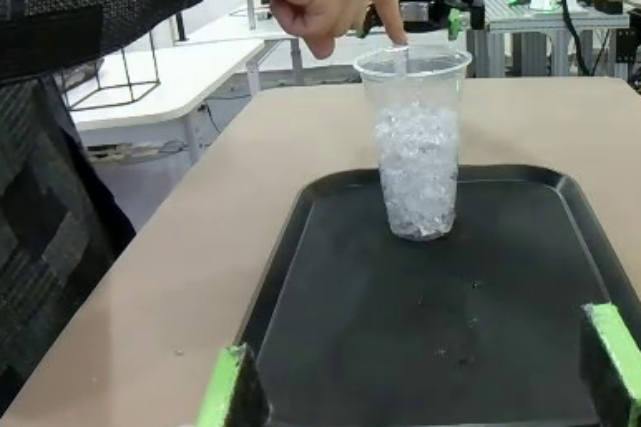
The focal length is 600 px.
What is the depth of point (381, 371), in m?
0.36
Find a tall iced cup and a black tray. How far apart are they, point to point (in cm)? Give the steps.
Tall iced cup: at (414, 82), depth ≈ 42.4 cm
Black tray: at (381, 334), depth ≈ 38.9 cm
Gap in the image plane ≈ 17.2 cm
Depth gap = 42.4 - 38.9 = 3.5 cm
Straight-line distance = √(gap in the image plane² + depth gap²) = √(17.2² + 3.5²) = 17.6 cm
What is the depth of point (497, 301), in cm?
41.5
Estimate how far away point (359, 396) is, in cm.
33.7
